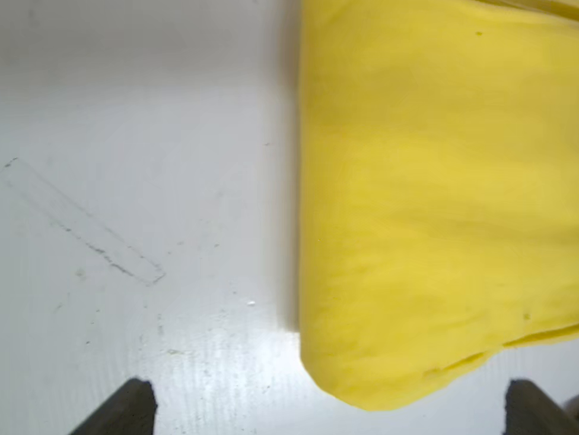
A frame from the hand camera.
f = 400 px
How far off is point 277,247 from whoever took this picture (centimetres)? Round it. about 24 centimetres
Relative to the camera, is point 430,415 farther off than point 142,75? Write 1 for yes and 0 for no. 1
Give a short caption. Folded yellow cloth on a scuffed white surface
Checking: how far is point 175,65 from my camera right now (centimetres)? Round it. about 22 centimetres
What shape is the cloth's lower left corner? Rounded
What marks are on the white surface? It has dark scuffs and scratches, including the faint outline of a thin strip.
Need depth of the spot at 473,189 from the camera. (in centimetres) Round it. about 24 centimetres
